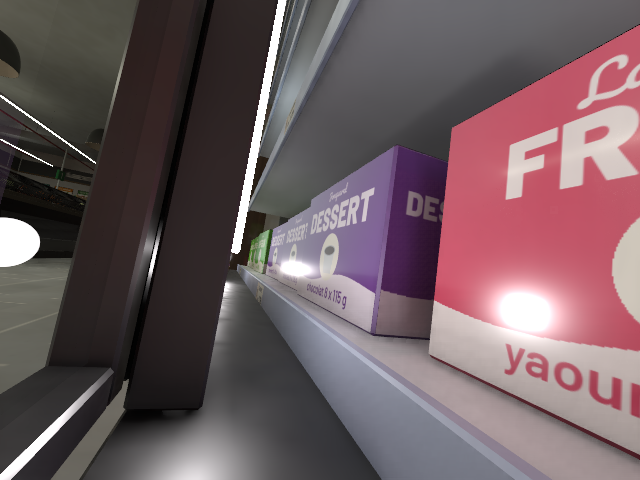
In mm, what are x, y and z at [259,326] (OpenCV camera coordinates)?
(-64, 91, 285)

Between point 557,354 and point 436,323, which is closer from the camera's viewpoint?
point 557,354

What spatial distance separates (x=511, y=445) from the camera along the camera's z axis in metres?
0.072

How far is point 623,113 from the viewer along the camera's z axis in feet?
0.292

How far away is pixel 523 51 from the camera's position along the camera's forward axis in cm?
27.9

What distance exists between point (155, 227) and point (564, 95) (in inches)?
6.94

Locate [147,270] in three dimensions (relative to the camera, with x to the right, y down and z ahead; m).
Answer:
(-0.076, 0.013, 0.119)

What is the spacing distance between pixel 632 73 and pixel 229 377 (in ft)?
0.701

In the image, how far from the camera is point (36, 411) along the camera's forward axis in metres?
0.070

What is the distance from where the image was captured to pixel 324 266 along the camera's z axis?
284 millimetres

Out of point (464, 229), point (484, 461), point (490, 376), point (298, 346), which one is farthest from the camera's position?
point (298, 346)

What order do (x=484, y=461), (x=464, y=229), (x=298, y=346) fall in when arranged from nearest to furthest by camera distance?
(x=484, y=461), (x=464, y=229), (x=298, y=346)

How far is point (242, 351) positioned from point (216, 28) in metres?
0.197

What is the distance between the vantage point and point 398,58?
311 mm

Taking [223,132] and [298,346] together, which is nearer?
[223,132]

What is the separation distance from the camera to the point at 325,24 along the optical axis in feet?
2.031

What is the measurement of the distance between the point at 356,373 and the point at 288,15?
1598 mm

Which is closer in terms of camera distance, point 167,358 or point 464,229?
point 167,358

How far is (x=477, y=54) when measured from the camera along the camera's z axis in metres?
0.291

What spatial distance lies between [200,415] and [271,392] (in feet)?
0.129

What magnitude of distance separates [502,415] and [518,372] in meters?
0.023

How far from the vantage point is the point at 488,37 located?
270 millimetres

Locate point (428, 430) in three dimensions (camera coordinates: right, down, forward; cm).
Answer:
(3.2, 5.5, 7.9)
